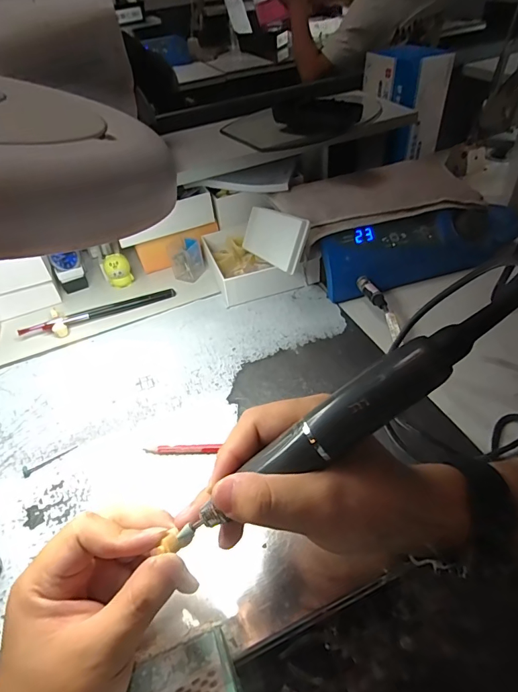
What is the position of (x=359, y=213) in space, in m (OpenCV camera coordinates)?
(0.121, -0.157, 0.495)

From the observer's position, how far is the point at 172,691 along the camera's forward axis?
246 millimetres

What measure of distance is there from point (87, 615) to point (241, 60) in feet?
6.42

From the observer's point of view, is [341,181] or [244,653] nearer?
[244,653]

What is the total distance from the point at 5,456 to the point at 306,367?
30.2 cm

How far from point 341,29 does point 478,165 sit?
928mm

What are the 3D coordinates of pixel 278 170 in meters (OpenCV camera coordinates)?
(0.026, -0.241, 0.572)

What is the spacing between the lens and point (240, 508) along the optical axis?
194 millimetres

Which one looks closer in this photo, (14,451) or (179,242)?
(14,451)

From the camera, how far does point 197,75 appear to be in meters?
1.58

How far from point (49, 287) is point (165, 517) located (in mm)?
419

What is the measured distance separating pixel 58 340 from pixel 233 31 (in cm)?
181.8

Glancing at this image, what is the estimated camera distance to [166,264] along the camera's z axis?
0.59 m

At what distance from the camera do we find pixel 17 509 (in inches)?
13.76

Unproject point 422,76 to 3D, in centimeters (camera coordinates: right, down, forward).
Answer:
(23.0, -37.8, 58.4)

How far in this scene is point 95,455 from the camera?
1.247 feet

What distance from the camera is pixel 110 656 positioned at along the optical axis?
19.6 centimetres

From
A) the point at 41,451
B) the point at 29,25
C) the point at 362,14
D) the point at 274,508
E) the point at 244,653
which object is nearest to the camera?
the point at 274,508

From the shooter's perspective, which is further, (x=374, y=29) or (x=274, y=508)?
(x=374, y=29)

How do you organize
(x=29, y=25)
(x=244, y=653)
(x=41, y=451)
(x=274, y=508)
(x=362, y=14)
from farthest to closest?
(x=362, y=14), (x=29, y=25), (x=41, y=451), (x=244, y=653), (x=274, y=508)

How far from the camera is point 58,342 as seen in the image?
51.5cm

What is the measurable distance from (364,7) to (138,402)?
140.3 centimetres

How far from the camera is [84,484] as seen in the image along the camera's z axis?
361 millimetres
